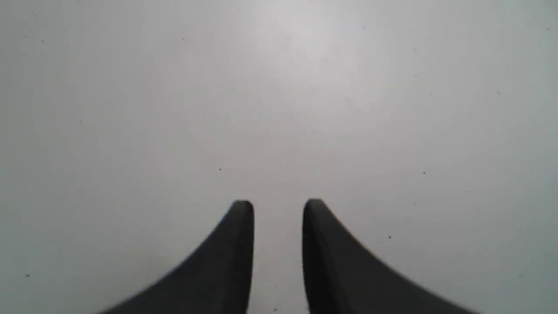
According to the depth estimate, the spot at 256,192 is 19.0 centimetres from the camera.
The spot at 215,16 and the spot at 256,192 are 8.9 centimetres apart.
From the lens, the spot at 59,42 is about 18.7 centimetres away.
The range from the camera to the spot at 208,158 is 19.0 centimetres.
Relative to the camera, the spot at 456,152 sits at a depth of 19.9 centimetres.
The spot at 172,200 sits 18.7 centimetres from the camera.
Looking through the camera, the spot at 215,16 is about 19.4 centimetres away.
